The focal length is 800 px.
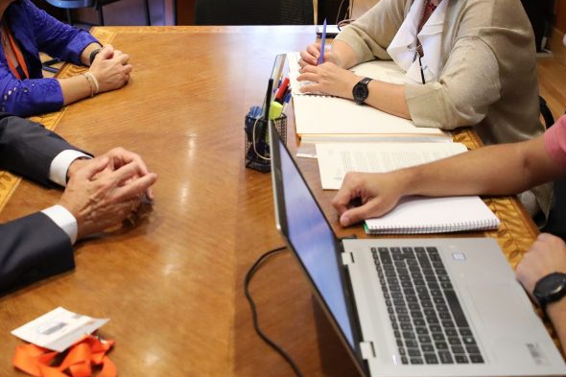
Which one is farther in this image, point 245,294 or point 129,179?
point 129,179

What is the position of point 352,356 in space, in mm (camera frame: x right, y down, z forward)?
(87, 210, 1005)

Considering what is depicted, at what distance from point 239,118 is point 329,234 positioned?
2.64 ft

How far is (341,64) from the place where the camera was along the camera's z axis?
2.30 metres

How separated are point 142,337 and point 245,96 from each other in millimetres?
1113

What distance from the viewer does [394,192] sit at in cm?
146

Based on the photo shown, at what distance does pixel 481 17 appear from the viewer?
1.95 meters

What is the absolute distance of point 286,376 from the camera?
1056 millimetres

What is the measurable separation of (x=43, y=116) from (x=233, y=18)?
1281 mm

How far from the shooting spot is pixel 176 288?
1.27 metres

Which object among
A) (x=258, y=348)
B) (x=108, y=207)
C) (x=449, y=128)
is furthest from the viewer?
(x=449, y=128)

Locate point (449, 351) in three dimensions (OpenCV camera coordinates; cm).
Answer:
(22, 22, 107)

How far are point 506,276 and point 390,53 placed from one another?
1.20 meters

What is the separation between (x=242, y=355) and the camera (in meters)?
1.10

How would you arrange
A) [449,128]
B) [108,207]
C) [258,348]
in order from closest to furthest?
[258,348] → [108,207] → [449,128]

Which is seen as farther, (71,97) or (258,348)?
(71,97)

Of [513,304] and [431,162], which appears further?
[431,162]

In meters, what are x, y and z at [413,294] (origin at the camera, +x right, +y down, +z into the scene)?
(0.19, 0.16, 1.18)

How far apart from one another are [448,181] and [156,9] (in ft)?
14.0

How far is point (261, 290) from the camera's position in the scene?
4.13 feet

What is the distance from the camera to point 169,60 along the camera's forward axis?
8.12 feet

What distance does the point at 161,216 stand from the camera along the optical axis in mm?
1502

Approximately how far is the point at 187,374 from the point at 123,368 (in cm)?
9
